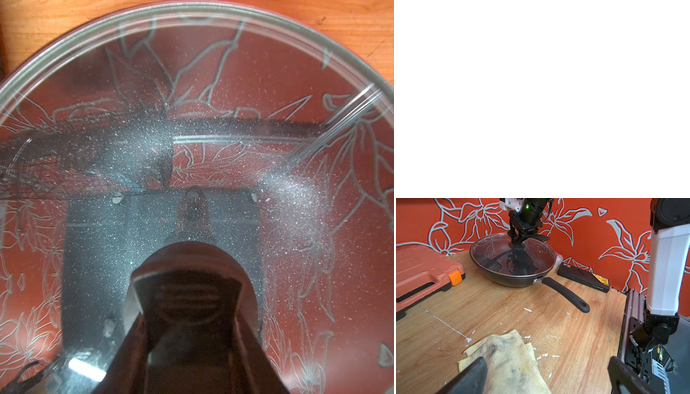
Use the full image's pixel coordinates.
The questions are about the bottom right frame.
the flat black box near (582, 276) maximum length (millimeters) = 249
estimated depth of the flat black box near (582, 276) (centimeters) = 57.4
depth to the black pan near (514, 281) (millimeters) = 394
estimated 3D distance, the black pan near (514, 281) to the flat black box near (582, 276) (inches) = 12.8
